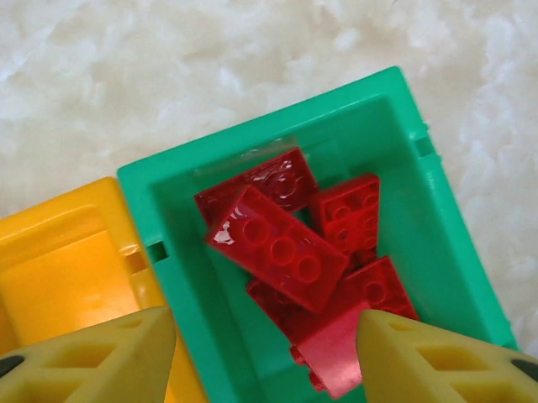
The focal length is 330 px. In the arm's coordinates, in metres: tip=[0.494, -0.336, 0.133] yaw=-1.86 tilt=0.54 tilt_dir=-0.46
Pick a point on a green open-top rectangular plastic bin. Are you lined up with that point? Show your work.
Green open-top rectangular plastic bin: at (361, 128)
Spot straight below the gripper: (250, 279)
Offset right in the image: about 0.053 m
Offset up in the image: about 0.076 m
Image right, in the arm's axes = (cos(yaw), sin(yaw)) = (cos(-1.86), sin(-1.86)) = (-0.285, -0.958)
Image up, in the arm's axes = (-sin(yaw), cos(yaw)) = (0.958, -0.285)
Move = offset right * image right + offset up * image up = 0.053 * (-0.285, -0.958) + 0.076 * (0.958, -0.285) = (0.058, -0.072) m
Goal = tip + move = (0.494, -0.336) + (0.058, -0.072) = (0.552, -0.408) m
Length of the move = sqrt(0.058^2 + (-0.072)^2) = 0.092 m
Lined up (within 0.02 m)? 0.092 >= 0.02, so no
